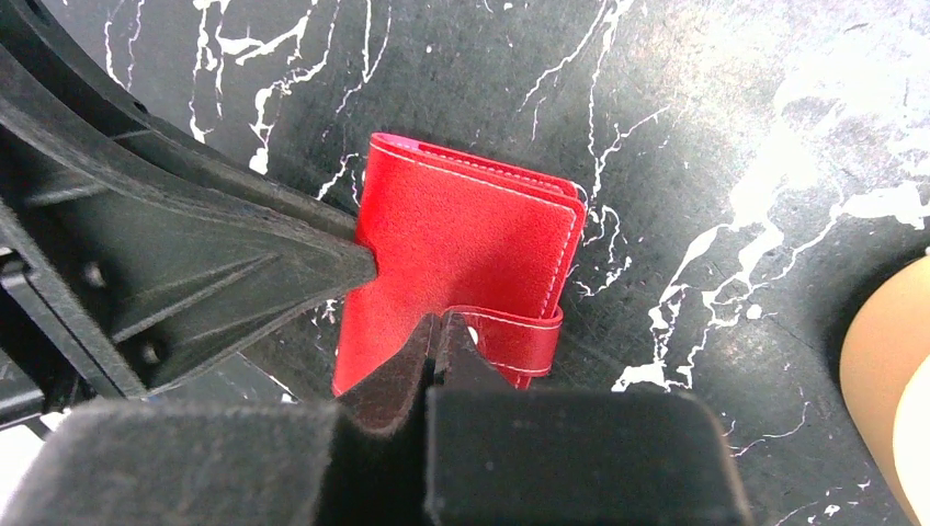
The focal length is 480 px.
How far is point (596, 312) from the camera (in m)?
0.165
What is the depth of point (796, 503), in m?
0.158
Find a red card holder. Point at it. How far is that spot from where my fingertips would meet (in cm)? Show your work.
Where the fingertips would meet: at (440, 324), depth: about 14.9 cm
Red card holder: at (473, 221), depth: about 15.6 cm
Ahead = object depth - fingertip depth = 15.6 - 14.9 = 0.7 cm
Right of the fingertips: about 1.0 cm
Down from the fingertips: about -3.3 cm
Straight-line distance = sqrt(ahead^2 + right^2 + down^2) = sqrt(0.7^2 + 1.0^2 + (-3.3)^2) = 3.5 cm
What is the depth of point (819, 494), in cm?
15.5
